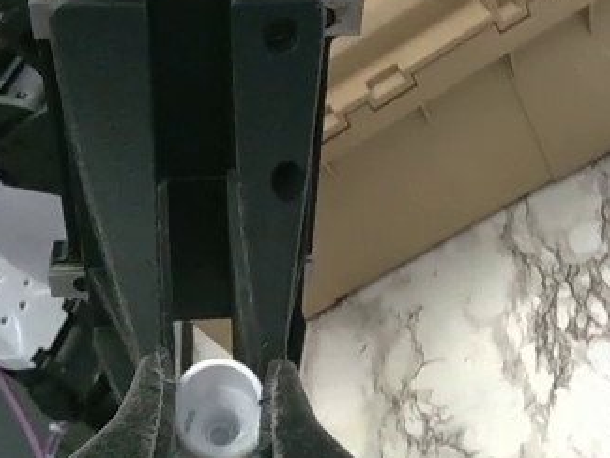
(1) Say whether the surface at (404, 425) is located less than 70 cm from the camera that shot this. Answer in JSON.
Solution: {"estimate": true}
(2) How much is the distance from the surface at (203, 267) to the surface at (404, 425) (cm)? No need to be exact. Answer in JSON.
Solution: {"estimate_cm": 36}
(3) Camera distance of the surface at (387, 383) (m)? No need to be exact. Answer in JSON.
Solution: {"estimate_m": 0.56}
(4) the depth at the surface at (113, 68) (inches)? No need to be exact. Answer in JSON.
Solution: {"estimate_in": 6}
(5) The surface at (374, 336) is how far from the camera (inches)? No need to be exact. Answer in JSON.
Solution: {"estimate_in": 23}
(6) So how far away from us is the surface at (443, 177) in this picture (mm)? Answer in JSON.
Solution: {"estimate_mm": 560}
